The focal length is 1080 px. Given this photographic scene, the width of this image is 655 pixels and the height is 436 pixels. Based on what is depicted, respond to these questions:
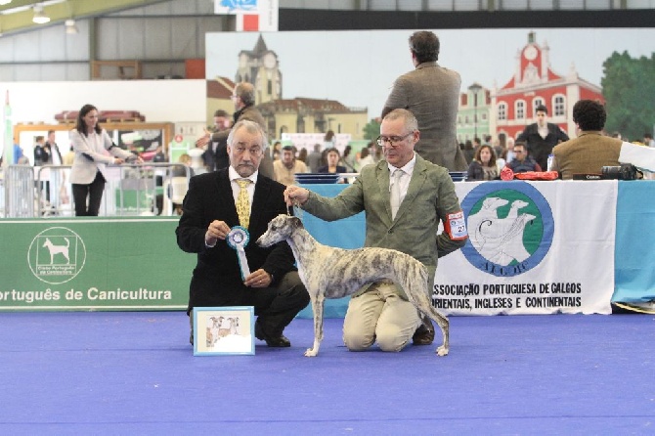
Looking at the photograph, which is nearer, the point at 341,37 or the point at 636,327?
the point at 636,327

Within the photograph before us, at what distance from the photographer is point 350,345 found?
4.93 meters

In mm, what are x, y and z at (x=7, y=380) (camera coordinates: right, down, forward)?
(-1231, 626, 4152)

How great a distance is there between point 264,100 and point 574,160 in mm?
16120

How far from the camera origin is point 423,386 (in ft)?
12.8

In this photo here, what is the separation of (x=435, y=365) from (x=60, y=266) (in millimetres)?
3452

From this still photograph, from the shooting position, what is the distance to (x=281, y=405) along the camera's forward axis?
354 centimetres

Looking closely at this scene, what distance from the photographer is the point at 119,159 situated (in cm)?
877

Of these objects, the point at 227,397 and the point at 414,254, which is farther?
the point at 414,254

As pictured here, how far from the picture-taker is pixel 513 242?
641 centimetres

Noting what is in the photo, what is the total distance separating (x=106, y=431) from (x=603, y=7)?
2654 centimetres

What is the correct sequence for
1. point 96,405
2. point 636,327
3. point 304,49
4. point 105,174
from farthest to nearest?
1. point 304,49
2. point 105,174
3. point 636,327
4. point 96,405

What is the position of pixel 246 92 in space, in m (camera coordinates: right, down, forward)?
(-0.59, -0.92, 7.89)

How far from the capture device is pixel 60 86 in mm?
27062

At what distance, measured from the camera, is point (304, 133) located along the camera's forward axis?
22.4m

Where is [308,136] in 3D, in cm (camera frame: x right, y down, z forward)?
(-36, -155, 2045)

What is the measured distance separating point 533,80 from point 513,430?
19509 millimetres

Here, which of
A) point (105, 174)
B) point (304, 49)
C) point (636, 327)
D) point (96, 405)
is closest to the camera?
point (96, 405)

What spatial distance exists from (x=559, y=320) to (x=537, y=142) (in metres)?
4.22

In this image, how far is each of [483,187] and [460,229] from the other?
1427mm

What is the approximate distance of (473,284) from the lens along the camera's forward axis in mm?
6422

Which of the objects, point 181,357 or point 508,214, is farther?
point 508,214

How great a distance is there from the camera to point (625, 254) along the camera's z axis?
651cm
